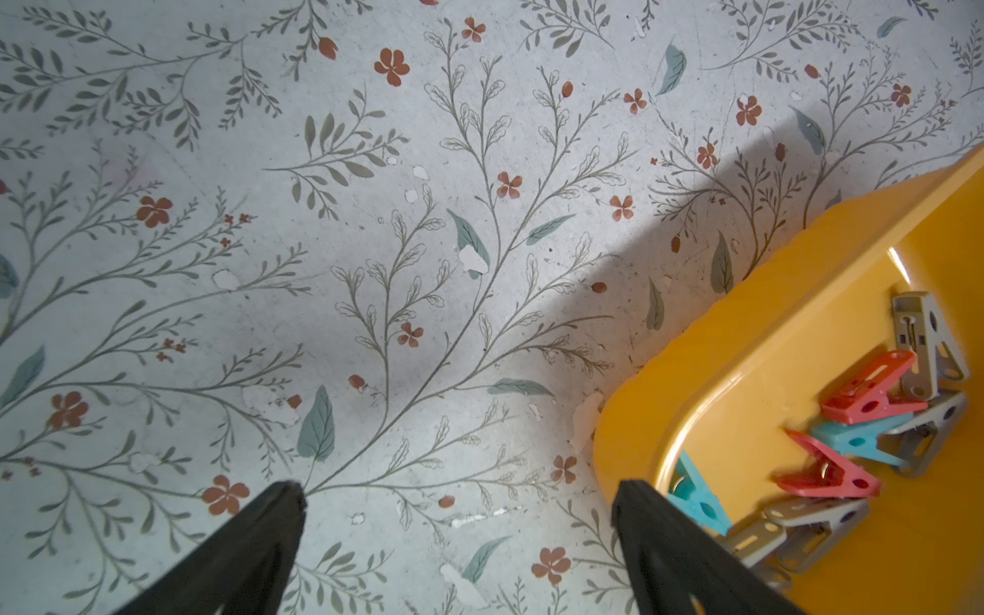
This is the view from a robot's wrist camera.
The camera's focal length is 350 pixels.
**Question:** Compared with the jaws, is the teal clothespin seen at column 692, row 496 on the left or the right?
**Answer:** right

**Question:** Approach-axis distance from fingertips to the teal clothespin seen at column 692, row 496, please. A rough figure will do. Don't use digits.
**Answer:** five centimetres

